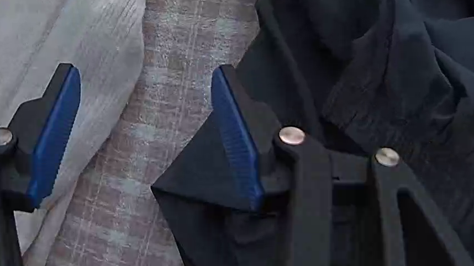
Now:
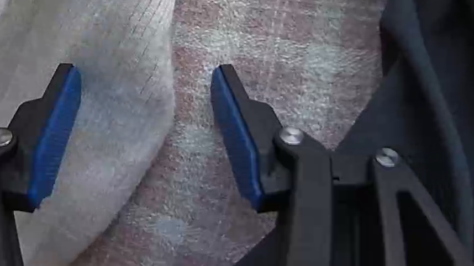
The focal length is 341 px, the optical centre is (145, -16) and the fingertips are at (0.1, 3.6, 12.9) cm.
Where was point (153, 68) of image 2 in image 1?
[130, 43]
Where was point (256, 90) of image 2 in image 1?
[187, 44]
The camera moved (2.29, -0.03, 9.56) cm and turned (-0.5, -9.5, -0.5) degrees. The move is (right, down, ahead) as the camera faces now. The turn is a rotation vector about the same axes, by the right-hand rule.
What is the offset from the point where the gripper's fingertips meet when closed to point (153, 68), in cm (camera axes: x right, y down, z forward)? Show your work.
Match in image 1: (130, 43)
Lens distortion: small
Corrected for the turn = (130, 43) rotated by (0.5, 9.5, 0.5) degrees = (186, 40)
Disparity in x = 186 - 153 = 33 px
Pixels from centre = 186 - 145 = 41 px
Depth = (focal length * move right - pixels from centre * move ahead) / disparity = (341 * 2.29 - 41 * 9.56) / 33 = (780.89 - 391.96) / 33 = 388.93 / 33 = 11.8 cm
Right of the camera = (x - centre x) * depth / focal length = (153 - 145) * 11.8 / 341 = 0.3 cm
Down from the camera = (y - centre y) * depth / focal length = (68 - (-16)) * 11.8 / 341 = 2.9 cm
Offset = (right, down, depth) - fingertips = (0.3, 2.9, 11.8) - (0.1, 3.6, 12.9) = (0.2, -0.7, -1.1) cm
Is that point where the fingertips would close? yes
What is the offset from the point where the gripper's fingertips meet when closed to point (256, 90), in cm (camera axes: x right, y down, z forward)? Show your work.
Match in image 1: (187, 44)
Lens distortion: too large to triangulate
Estimated depth: about 11.4 cm
Right of the camera: about 4.0 cm
Down from the camera: about 3.8 cm
Offset = (right, down, depth) - fingertips = (4.0, 3.8, 11.4) - (0.1, 3.6, 12.9) = (3.9, 0.2, -1.5) cm
Is that point where the fingertips would close? maybe
